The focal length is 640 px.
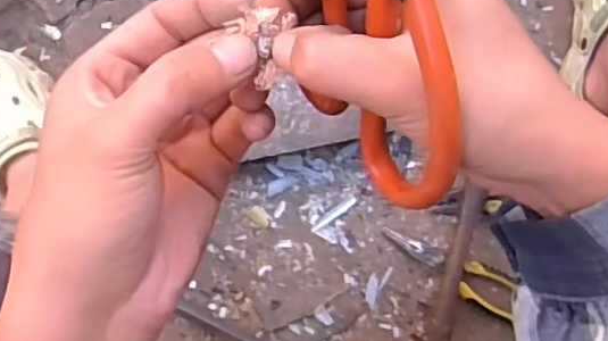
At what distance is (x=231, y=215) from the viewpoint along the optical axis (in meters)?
0.76

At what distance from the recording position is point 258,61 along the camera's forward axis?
0.23 meters

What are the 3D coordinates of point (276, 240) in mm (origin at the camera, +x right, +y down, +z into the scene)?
(-26, 78, 753)

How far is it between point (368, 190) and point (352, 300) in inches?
5.17

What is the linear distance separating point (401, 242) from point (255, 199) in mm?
177

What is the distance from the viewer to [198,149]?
0.27m

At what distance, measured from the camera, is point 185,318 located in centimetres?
78.8

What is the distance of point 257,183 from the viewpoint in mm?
748

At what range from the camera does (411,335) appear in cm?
75.9

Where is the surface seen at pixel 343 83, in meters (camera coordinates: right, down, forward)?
(0.013, -0.028, 0.198)

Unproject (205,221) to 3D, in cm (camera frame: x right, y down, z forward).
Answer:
(-3.8, 1.9, 26.5)

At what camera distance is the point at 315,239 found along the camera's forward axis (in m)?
0.75

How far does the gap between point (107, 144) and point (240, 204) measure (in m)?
0.55

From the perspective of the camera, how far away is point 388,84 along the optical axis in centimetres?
19.5

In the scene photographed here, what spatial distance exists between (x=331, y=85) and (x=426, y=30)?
35 millimetres

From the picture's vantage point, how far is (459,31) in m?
0.20
